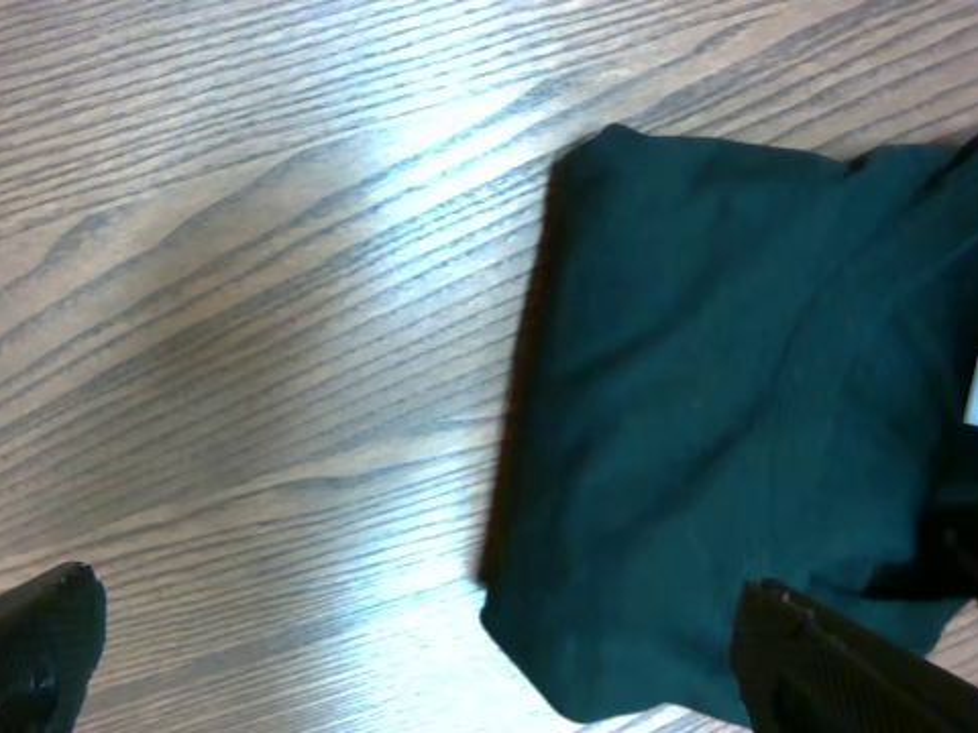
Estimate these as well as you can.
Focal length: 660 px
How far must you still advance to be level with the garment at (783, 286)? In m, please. 0.189 m.
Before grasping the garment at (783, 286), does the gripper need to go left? Nope.
